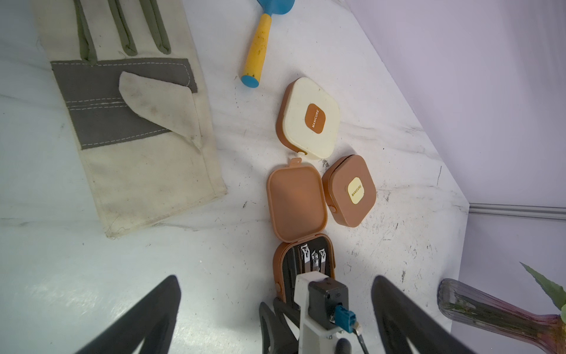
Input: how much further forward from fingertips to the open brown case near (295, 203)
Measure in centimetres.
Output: 20.5 cm.
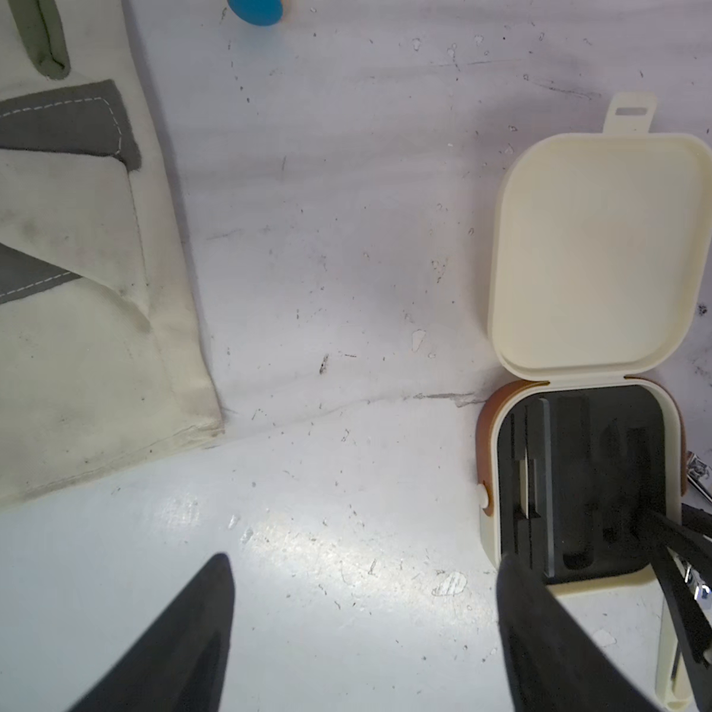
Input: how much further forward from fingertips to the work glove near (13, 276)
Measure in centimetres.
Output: 12.0 cm.
